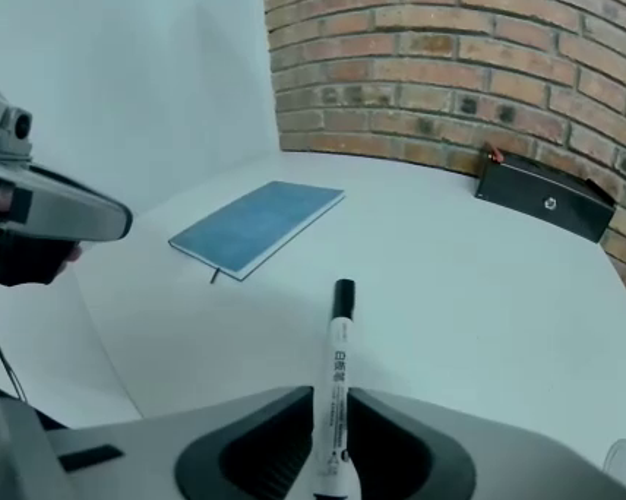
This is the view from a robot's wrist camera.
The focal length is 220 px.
What's the distance to point column 192, row 243 from the camera position, in cm? A rough figure will do. 27 cm
Compute the depth of point column 407, row 323 in camera coordinates. Give it in cm. A rough figure will do. 15 cm
How far does the camera sit from point column 340, row 230, in cm? A rough figure will do. 26 cm
For this image, determine the depth of point column 499, row 208. Give it in cm. A rough figure will do. 29 cm
Is point column 323, row 370 nearer to the camera than point column 338, row 157, or the other way round? point column 323, row 370
Depth reading at point column 163, row 395, in cm? A rough figure will do. 12 cm
